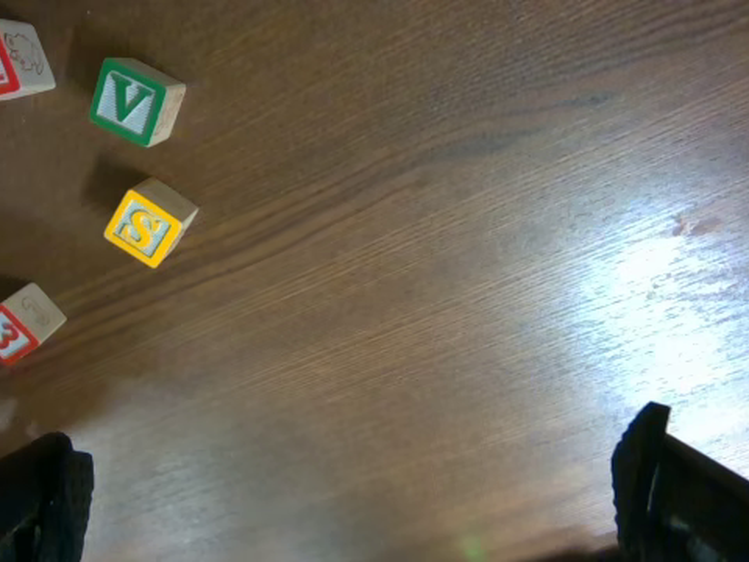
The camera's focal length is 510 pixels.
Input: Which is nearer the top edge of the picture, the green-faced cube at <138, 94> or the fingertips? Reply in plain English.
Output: The green-faced cube at <138, 94> is nearer the top of the picture than the fingertips.
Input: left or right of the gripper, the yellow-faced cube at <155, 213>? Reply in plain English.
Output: For alignment with the yellow-faced cube at <155, 213>, the direction of travel is left.
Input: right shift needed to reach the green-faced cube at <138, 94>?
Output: No
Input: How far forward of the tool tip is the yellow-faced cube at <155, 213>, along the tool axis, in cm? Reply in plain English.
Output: The along-axis distance from the fingertips to the yellow-faced cube at <155, 213> works out to 16.6 centimeters.
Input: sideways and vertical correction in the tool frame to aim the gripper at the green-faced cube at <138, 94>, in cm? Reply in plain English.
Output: To line the gripper up with the green-faced cube at <138, 94> in its own frame, it should move 8.5 centimeters to the left and 5.3 centimeters up.
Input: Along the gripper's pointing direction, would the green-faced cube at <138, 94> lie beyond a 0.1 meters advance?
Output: Yes
